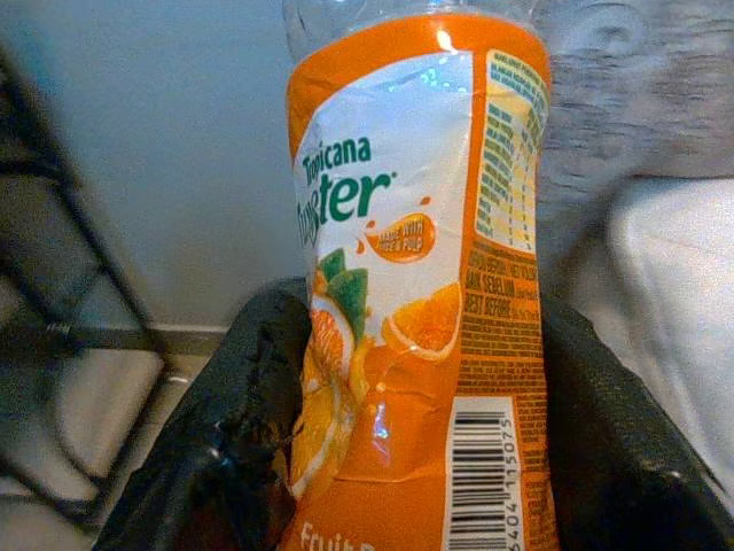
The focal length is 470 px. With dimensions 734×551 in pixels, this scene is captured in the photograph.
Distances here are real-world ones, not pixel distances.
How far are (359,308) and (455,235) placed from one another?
0.017 metres

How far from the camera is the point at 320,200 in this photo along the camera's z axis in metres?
0.074

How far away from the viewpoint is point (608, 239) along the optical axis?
0.451 metres

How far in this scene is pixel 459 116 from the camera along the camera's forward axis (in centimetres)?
6.9

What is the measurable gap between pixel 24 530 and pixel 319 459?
107.6cm

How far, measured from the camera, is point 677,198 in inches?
15.84

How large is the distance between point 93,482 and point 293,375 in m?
0.946

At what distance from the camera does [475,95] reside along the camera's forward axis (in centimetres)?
7.0

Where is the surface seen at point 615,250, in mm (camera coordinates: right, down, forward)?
(231, -17, 434)

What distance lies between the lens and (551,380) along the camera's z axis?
0.075 m

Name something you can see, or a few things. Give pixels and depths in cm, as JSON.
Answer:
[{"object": "bottle", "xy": [419, 288], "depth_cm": 6.6}]

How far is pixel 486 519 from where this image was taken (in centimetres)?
6.2

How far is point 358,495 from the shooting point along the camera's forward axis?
0.060m

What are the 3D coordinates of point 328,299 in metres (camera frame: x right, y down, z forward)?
(-0.006, 0.005, 0.071)

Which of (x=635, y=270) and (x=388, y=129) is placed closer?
(x=388, y=129)

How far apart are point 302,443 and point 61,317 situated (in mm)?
1039

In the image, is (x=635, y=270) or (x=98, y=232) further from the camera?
(x=98, y=232)

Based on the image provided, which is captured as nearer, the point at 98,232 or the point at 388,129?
the point at 388,129
